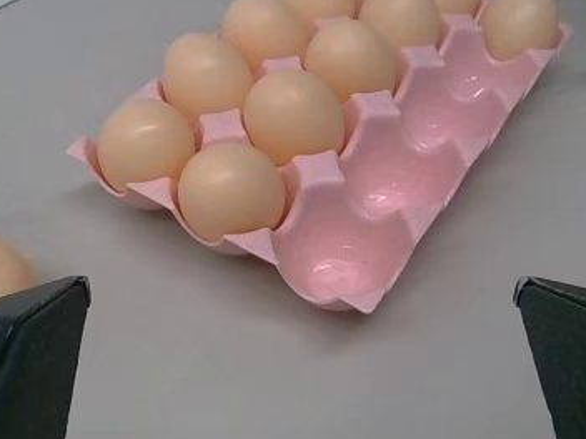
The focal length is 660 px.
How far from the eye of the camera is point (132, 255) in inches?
9.83

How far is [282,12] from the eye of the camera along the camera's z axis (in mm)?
306

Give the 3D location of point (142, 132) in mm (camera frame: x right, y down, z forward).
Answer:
(-56, -32, 241)

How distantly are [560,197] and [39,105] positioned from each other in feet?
0.791

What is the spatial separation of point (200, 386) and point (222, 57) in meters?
0.138

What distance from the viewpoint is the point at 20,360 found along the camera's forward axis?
70 mm

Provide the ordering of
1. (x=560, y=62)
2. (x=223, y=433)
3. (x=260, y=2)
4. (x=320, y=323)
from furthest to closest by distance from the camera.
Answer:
(x=560, y=62) > (x=260, y=2) > (x=320, y=323) > (x=223, y=433)

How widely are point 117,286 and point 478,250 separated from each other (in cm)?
14.1

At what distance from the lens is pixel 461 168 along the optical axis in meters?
0.255

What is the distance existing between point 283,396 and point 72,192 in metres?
0.130

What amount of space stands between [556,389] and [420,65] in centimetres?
22.0

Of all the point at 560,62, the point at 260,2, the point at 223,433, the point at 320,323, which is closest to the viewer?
the point at 223,433

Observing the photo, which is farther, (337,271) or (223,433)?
(337,271)

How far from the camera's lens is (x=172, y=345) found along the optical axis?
220mm

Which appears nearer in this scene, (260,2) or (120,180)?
(120,180)

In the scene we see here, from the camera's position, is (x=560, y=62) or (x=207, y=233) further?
(x=560, y=62)

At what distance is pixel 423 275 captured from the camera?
0.253 m

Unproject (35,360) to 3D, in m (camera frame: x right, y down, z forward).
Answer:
(-0.031, 0.017, 0.076)

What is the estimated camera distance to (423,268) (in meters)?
0.255

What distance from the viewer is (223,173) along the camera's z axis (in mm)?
228

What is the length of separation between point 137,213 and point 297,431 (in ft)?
0.380

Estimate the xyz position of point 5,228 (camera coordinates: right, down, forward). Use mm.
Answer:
(-114, 3, 252)

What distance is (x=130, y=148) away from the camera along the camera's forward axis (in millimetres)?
239
